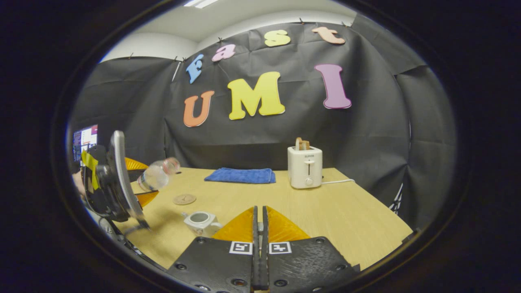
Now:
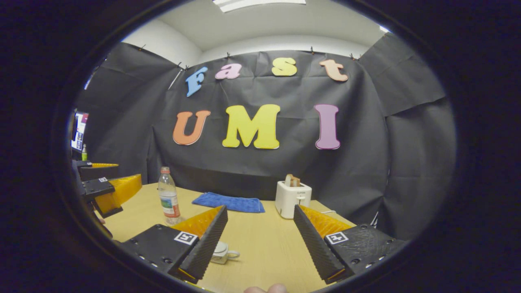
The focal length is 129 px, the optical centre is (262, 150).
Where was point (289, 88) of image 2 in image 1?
[286, 55]
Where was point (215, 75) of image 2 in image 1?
[212, 59]
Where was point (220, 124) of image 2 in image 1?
[224, 100]
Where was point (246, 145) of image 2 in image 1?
[251, 114]
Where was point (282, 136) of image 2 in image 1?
[286, 100]
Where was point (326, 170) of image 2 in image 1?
[340, 133]
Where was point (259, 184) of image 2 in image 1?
[270, 154]
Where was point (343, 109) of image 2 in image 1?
[347, 69]
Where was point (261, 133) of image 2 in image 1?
[265, 100]
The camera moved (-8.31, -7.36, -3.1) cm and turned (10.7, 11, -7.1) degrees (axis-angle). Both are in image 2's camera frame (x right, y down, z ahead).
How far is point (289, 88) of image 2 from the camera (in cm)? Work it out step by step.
Same point in image 1: (286, 55)
Lens distortion: too large to triangulate
Depth by eye ≈ 77.8 cm
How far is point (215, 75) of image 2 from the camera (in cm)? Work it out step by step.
Same point in image 1: (212, 59)
Lens distortion: too large to triangulate
Depth by eye ≈ 92.1 cm
